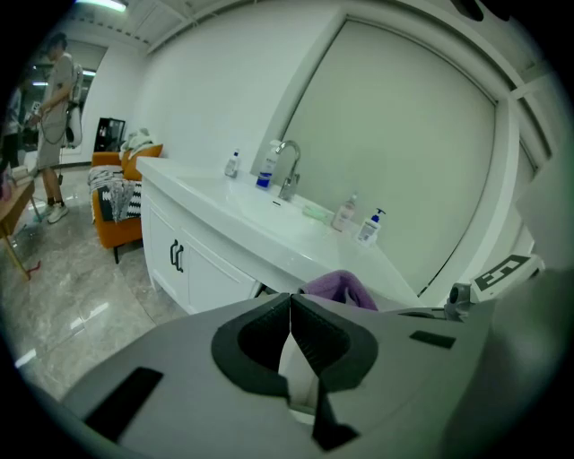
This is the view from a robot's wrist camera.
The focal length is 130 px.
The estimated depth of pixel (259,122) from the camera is 647 millimeters.
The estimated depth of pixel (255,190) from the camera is 625 millimeters.
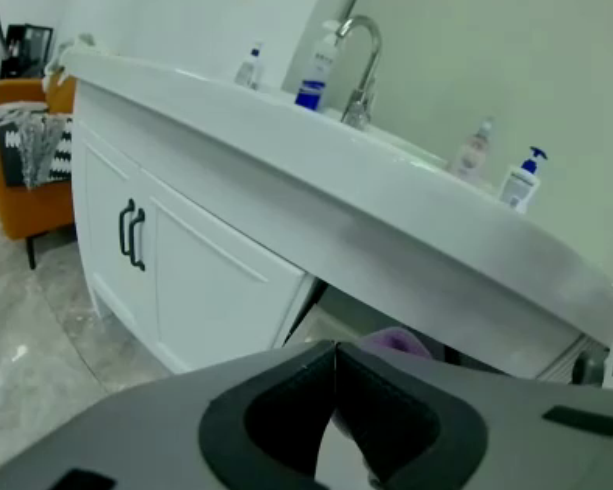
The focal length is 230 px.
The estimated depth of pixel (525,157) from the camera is 531 millimeters.
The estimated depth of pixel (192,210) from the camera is 278 millimeters.
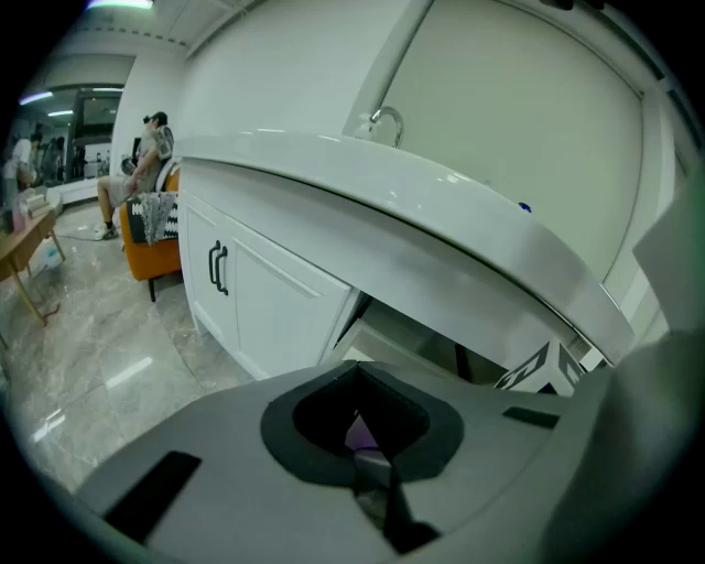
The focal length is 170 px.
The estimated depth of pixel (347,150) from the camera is 117 millimeters.
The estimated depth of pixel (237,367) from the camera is 572 millimeters.
